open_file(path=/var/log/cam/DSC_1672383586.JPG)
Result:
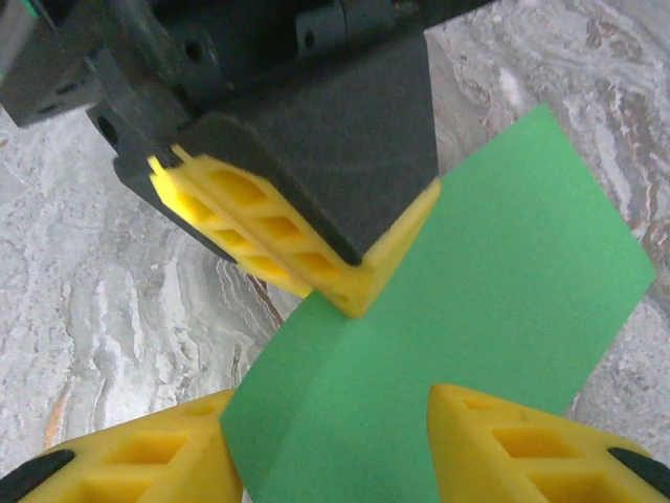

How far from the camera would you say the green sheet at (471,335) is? 13.5 cm
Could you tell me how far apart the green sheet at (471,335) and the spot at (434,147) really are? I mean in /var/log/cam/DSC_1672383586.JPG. 6.9 cm
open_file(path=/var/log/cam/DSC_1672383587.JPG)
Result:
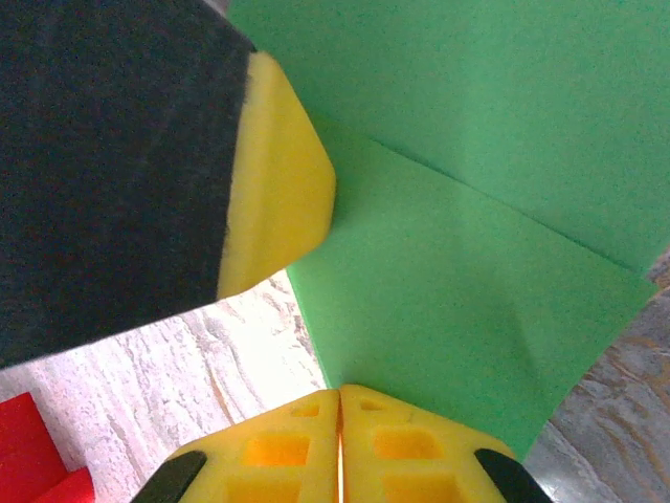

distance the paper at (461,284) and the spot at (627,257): 2.9 cm
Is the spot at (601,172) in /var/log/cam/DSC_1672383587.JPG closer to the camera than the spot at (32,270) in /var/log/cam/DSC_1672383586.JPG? yes
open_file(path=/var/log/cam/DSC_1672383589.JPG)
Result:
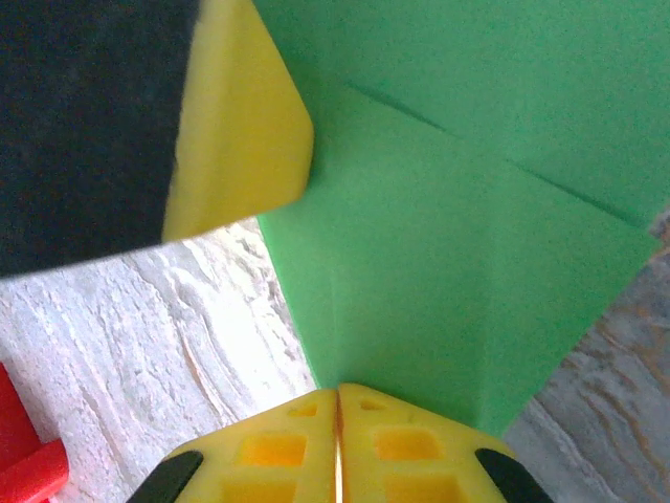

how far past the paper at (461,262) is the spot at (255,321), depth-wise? 2.5 cm
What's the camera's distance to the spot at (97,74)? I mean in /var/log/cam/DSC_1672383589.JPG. 4.3 cm
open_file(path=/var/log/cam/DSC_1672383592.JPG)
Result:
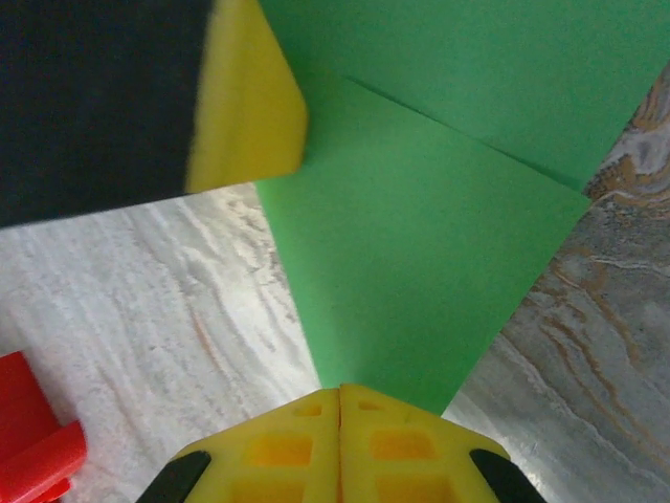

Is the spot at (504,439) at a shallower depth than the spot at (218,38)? no
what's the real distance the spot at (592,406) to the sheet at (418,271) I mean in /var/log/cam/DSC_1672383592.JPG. 4.4 cm
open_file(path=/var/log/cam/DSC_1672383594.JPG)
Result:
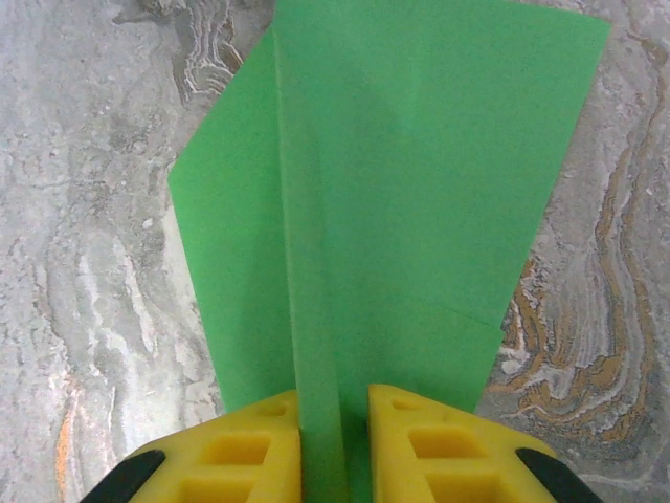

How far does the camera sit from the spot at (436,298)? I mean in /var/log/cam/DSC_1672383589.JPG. 8.0 cm
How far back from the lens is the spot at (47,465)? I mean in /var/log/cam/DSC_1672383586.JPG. 6.1 cm
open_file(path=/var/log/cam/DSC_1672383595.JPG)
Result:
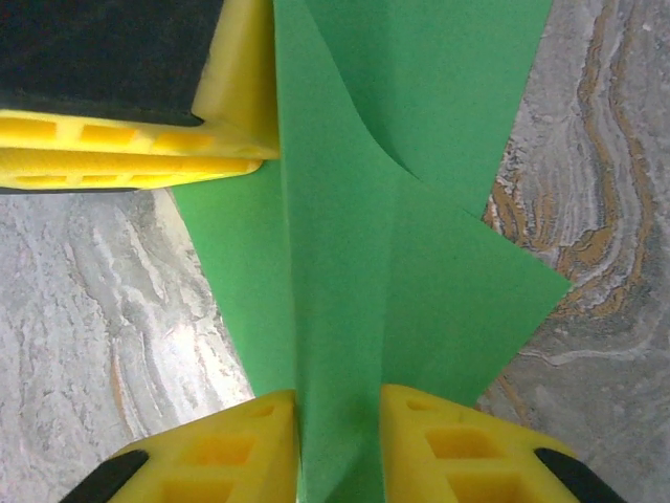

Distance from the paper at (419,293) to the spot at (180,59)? 6.8 cm
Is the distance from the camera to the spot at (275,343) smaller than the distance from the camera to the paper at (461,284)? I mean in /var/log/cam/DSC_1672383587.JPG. no
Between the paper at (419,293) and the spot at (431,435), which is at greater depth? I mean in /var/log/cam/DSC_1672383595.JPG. the paper at (419,293)
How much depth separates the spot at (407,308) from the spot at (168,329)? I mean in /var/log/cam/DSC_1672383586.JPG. 2.3 cm
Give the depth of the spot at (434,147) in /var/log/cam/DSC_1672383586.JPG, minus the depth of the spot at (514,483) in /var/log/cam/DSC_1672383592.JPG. 4.1 cm
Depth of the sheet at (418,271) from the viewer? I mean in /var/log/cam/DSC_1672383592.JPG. 9.1 cm
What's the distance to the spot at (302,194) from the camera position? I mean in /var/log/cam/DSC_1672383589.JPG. 8.4 cm
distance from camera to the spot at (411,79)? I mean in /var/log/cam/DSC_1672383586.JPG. 8.7 cm
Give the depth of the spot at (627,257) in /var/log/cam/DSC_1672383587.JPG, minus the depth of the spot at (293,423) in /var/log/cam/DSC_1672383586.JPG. -2.6 cm
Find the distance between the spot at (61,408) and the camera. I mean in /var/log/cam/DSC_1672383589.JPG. 15.3 cm
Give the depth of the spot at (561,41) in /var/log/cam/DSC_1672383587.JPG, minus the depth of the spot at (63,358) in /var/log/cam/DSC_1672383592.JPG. -9.6 cm
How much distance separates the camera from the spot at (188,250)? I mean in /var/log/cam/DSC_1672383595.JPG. 11.7 cm
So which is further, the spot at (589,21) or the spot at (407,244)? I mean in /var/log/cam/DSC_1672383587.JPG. the spot at (407,244)
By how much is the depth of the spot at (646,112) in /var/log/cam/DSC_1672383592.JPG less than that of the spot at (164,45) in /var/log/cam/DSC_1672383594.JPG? 6.0 cm
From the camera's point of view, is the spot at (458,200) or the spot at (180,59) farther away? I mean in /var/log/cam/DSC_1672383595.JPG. the spot at (458,200)
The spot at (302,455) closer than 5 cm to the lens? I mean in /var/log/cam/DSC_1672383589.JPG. no
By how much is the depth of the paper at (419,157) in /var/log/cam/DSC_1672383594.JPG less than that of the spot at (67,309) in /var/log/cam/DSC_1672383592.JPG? 4.2 cm
